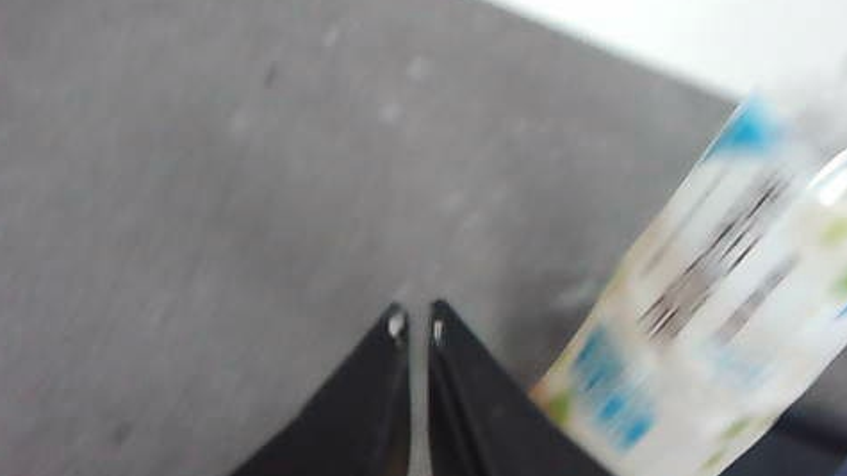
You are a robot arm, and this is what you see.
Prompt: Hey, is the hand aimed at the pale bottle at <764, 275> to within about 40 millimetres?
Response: nope

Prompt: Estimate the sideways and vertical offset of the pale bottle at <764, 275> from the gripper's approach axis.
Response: Move the gripper 0.091 metres to the right and 0.041 metres down.

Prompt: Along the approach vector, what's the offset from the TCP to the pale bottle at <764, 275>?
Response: That'd be 0.085 metres.

